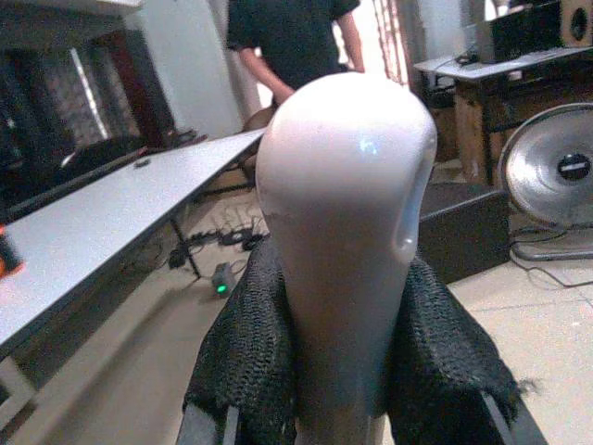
### Does point x=387, y=279 appear deeper in the image than point x=553, y=389? Yes or no?
No.

### Can you tell if point x=523, y=61 is more than 200 centimeters away from the camera? Yes or no?
No.

### How much greater is the camera distance to point x=521, y=148 than to point x=309, y=342 in cm? Round it. Number only.
119

### What is the direct line distance between point x=309, y=342 and point x=553, y=389 in cm? Round it. Number only.
105

